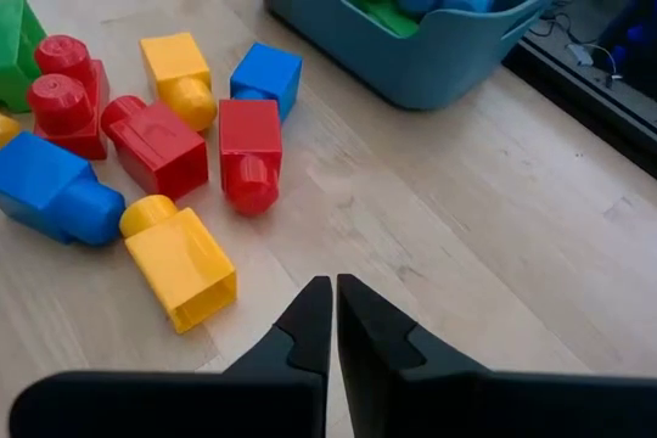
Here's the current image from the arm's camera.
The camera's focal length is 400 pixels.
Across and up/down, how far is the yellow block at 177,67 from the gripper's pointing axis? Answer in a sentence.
In the end effector's frame, pointing the fingers straight at the yellow block at 177,67 calls for a shift of 7.7 cm left and 5.9 cm up.
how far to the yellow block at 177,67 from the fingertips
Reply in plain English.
Straight-line range from the fingertips to the yellow block at 177,67: 17.1 cm.
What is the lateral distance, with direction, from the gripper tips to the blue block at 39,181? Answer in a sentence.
Measured left/right from the fingertips, the blue block at 39,181 sits 12.2 cm left.
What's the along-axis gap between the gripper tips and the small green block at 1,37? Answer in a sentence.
Looking down the gripper's axis, the fingertips are behind the small green block at 1,37 by 14.0 cm.
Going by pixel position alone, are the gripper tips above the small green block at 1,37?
No.
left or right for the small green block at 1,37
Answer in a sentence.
In this image, the small green block at 1,37 sits on the gripper's left.
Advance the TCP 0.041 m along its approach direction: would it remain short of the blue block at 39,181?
yes
